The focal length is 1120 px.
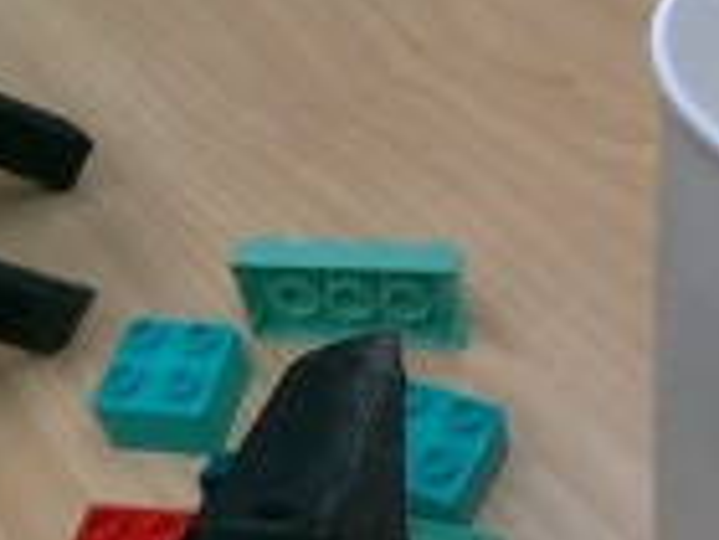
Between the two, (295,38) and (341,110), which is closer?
(341,110)

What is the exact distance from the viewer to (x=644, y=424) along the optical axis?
292 millimetres

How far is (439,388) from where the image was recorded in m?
0.29

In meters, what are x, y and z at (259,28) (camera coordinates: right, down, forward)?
(-0.037, -0.094, 0.463)

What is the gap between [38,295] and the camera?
32.9 cm

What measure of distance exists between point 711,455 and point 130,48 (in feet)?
1.11

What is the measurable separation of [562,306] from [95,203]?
0.17m

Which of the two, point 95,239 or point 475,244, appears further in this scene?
point 95,239

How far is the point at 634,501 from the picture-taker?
27.4 cm

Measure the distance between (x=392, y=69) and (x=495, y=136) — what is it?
0.190 ft

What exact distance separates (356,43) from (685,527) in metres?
0.28

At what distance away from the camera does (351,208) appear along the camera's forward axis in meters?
0.38

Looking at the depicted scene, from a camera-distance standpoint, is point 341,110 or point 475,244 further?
point 341,110

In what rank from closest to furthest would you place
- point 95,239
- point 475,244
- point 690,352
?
point 690,352 → point 475,244 → point 95,239

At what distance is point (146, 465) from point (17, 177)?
0.482ft

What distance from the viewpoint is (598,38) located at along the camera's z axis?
424mm

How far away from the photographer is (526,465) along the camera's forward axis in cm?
28.9

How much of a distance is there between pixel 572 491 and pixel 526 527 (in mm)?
16

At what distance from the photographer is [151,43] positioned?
1.531ft

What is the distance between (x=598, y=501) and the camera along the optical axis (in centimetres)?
27.6

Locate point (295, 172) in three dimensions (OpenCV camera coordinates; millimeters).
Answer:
(-20, -32, 394)

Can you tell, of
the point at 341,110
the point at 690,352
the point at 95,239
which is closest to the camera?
the point at 690,352

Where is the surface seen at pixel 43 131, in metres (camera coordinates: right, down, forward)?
(-0.100, -0.044, 0.389)
